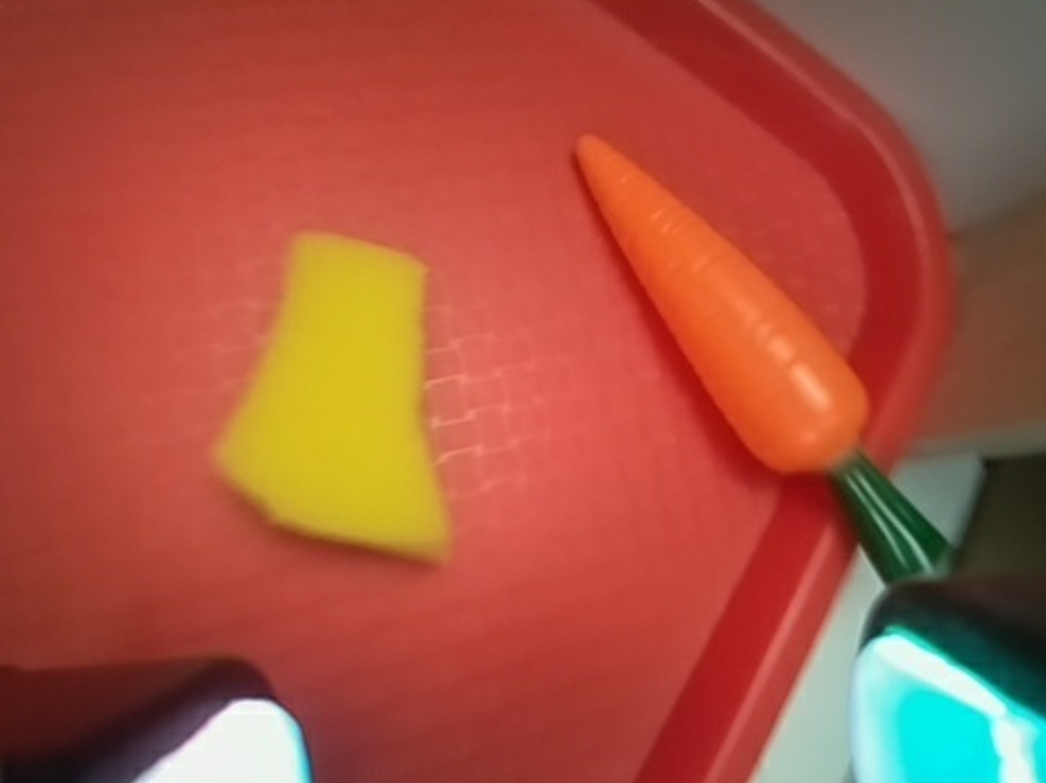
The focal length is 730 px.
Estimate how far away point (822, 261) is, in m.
0.204
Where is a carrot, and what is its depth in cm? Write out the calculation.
Pixel: (775, 376)
Opposite edges: (608, 145), (838, 461)
Apparent span = √((838 - 608)² + (461 - 145)²) = 391 px
True span ≈ 9.6 cm
Depth = focal length · true span / apparent span = 730 · 9.6 / 391 = 17.9 cm
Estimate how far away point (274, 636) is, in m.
0.155
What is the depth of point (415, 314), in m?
0.169
